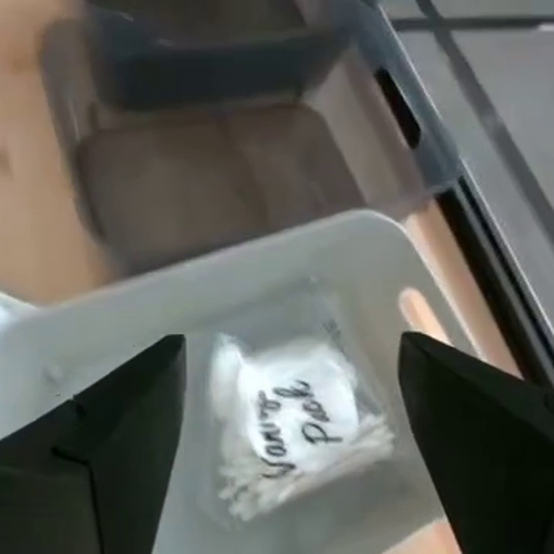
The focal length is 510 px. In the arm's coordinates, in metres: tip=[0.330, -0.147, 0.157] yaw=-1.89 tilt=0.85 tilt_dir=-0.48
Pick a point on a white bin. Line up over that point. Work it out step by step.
White bin: pixel (229, 263)
Spot straight below the gripper: (228, 446)
Offset right in the image ≈ -0.005 m
Offset up in the image ≈ 0.076 m
Image right, in the arm's axes = (cos(yaw), sin(yaw)) = (cos(-1.89), sin(-1.89)) = (-0.314, -0.949)
Image up, in the arm's axes = (-sin(yaw), cos(yaw)) = (0.949, -0.314)
Move = offset right × image right + offset up × image up = -0.005 × (-0.314, -0.949) + 0.076 × (0.949, -0.314) = (0.074, -0.019) m
New position = tip + move = (0.330, -0.147) + (0.074, -0.019) = (0.404, -0.166) m
Distance to move = √(0.074² + (-0.019)²) = 0.076 m
Lined up to begin with (within 0.02 m)? 0.076 ≥ 0.02, so no
